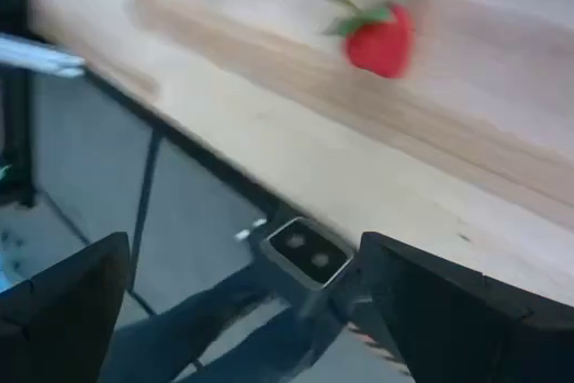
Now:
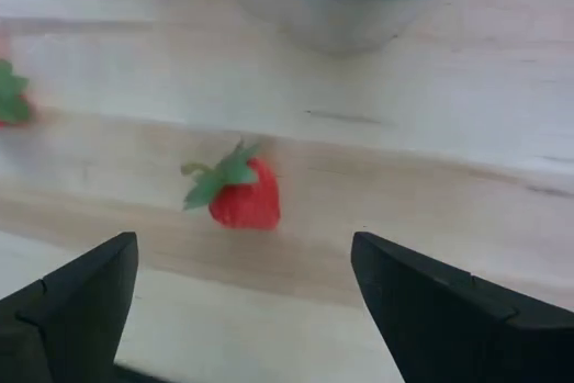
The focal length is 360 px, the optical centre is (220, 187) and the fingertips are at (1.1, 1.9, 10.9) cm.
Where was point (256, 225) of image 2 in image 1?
[378, 70]
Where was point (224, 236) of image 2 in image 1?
[346, 77]
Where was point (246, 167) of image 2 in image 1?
[386, 8]
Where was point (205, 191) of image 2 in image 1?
[346, 26]
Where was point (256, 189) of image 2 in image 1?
[389, 33]
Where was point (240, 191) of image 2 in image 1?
[376, 32]
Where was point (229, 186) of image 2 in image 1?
[368, 25]
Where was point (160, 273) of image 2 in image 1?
[285, 100]
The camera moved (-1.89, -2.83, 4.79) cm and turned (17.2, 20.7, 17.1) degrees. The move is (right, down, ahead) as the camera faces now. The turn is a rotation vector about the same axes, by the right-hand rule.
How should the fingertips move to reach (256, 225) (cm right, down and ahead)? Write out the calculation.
Match in image 1: (378, 70)
Lens distortion: small
With the camera's turn undone = (378, 70) rotated by (-17.2, -20.7, -17.1) degrees = (215, 168)
Disparity in y = 168 - 225 = -57 px
Pixels from centre = 168 - 187 = -19 px
Depth = (focal length * move down - pixels from centre * move ahead) / disparity = (360 * (-2.83) - (-19) * 4.79) / (-57) = (-1018.8 - (-91.01)) / (-57) = -927.79 / (-57) = 16.3 cm
Right of the camera = (x - centre x) * depth / focal length = (256 - 220) * 16.3 / 360 = 1.6 cm
Down from the camera = (y - centre y) * depth / focal length = (225 - 187) * 16.3 / 360 = 1.7 cm
From the fingertips = (right, down, depth) - fingertips = (1.6, 1.7, 16.3) - (1.1, 1.9, 10.9) = (0.5, -0.2, 5.4) cm
Between the fingers? no
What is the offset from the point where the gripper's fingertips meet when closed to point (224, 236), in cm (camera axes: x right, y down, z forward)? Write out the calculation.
Match in image 1: (346, 77)
Lens distortion: small
With the camera's turn undone = (346, 77) rotated by (-17.2, -20.7, -17.1) degrees = (191, 180)
Disparity in y = 180 - 236 = -56 px
Pixels from centre = 180 - 187 = -7 px
Depth = (focal length * move down - pixels from centre * move ahead) / disparity = (360 * (-2.83) - (-7) * 4.79) / (-56) = (-1018.8 - (-33.53)) / (-56) = -985.27 / (-56) = 17.6 cm
Right of the camera = (x - centre x) * depth / focal length = (224 - 220) * 17.6 / 360 = 0.2 cm
Down from the camera = (y - centre y) * depth / focal length = (236 - 187) * 17.6 / 360 = 2.4 cm
From the fingertips = (right, down, depth) - fingertips = (0.2, 2.4, 17.6) - (1.1, 1.9, 10.9) = (-0.9, 0.5, 6.7) cm
Between the fingers? no
